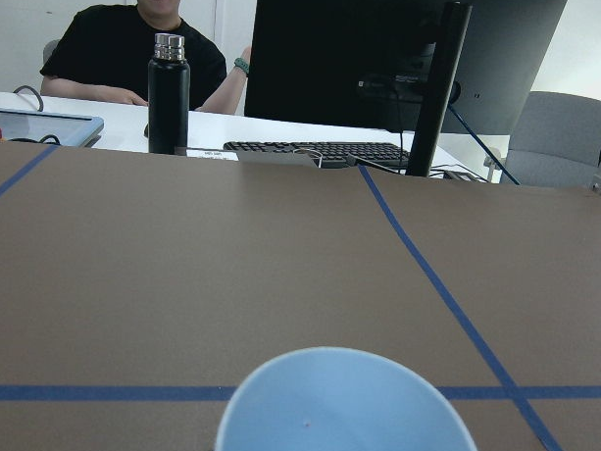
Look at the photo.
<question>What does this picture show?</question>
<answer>A pale blue round object sits in the foreground on a brown surface marked with blue lines, with a person in a black shirt, a dark bottle, a keyboard and a monitor at a white desk behind it.</answer>
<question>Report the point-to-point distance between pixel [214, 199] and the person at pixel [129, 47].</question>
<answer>1.058 metres</answer>
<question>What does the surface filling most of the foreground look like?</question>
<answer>It is a flat brown surface marked with dark blue lines.</answer>
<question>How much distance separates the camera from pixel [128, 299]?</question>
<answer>0.315 metres</answer>
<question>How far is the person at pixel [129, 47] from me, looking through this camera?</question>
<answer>1.323 metres</answer>
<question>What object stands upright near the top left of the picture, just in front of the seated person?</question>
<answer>A dark bottle with a metallic cap</answer>
